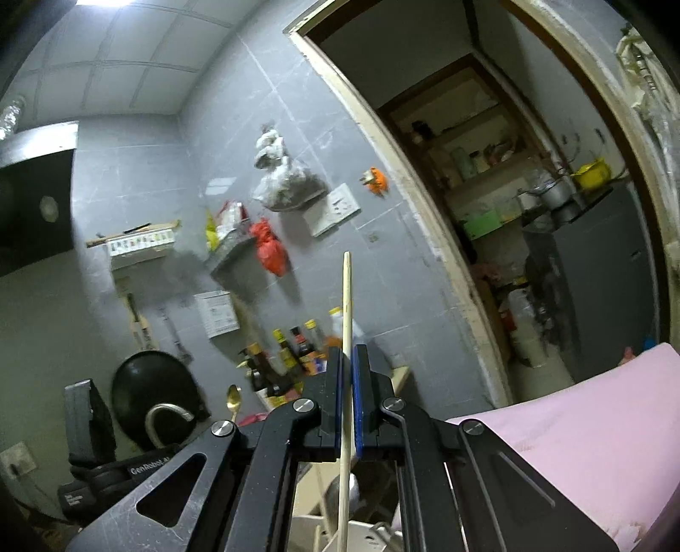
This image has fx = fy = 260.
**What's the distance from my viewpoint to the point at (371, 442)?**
6.6 cm

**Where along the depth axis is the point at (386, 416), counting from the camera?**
7.5 cm

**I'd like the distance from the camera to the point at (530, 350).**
128.8 cm

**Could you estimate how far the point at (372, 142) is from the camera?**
62.2 cm

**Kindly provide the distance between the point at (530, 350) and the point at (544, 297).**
35.4 cm

